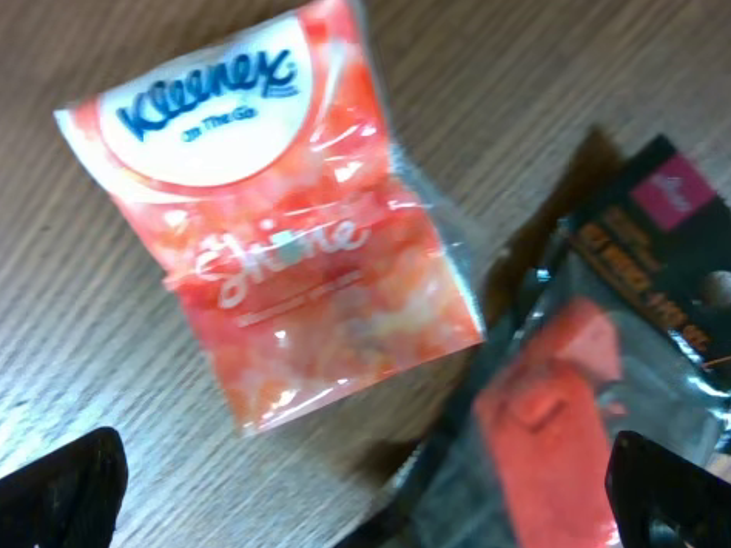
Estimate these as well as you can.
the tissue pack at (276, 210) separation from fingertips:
4.8cm
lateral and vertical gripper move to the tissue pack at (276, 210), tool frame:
1.6cm to the left; 4.4cm up
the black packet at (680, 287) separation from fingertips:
8.5cm
